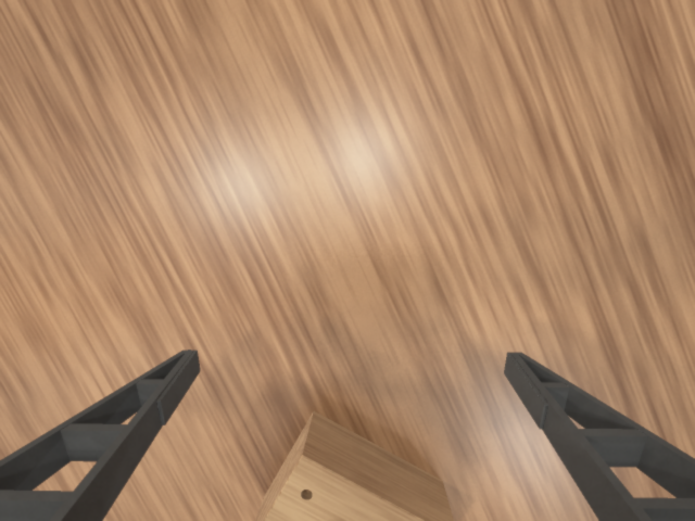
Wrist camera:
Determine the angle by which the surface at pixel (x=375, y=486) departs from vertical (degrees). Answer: 1°.
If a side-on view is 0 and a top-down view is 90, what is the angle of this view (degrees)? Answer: 82°.
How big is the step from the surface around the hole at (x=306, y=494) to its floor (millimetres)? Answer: 5 millimeters.
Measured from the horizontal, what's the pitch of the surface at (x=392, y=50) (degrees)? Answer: 0°.
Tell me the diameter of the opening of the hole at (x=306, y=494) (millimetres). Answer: 5 millimeters.
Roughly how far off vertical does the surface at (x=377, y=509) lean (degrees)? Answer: 90°.
